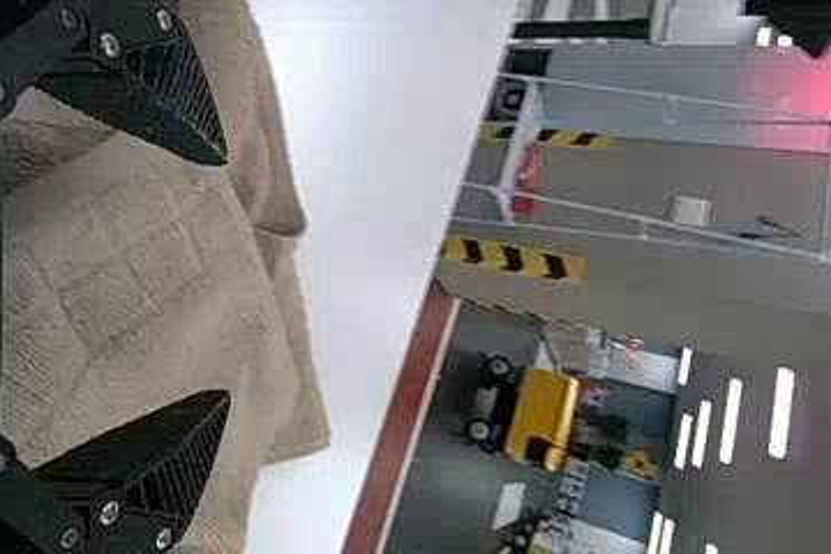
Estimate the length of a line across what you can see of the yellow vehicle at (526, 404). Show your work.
Physical span ≈ 69.2 cm
Edges: (512, 457), (536, 370)
Span in pixels = √((536 − 512)² + (457 − 370)²) = 90 px
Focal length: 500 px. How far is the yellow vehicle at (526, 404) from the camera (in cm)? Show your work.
Depth = focal length × physical span ÷ span in pixels = 500 × 69.2 ÷ 90 = 384.4 cm
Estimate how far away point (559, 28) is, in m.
1.977
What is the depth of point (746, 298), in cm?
186.3
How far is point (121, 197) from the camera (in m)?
0.228
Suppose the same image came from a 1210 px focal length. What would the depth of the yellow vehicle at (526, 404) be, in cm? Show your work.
Depth = focal length × physical span ÷ span in pixels = 1210 × 69.2 ÷ 90 = 930.4 cm
